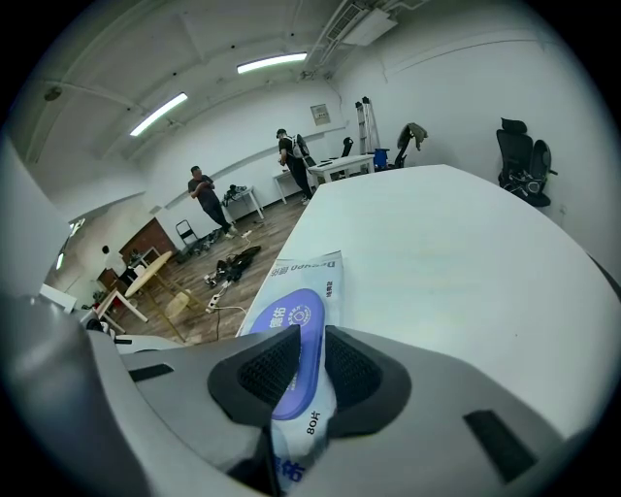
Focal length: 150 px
The real-world distance between the person seen at (205,197) and the point at (234,210) is approximately 1.23 meters.
The vector from the small desk seen at (340,168) to the point at (234,188) has a length of 2.53 meters.
The straight-line distance between the point at (365,234) and the point at (243,248) is 2.39 meters.
Measured from the camera, the person seen at (205,197) is 2.33 meters away.
In this image, the depth of the small desk seen at (340,168) is roughly 1.33 meters.
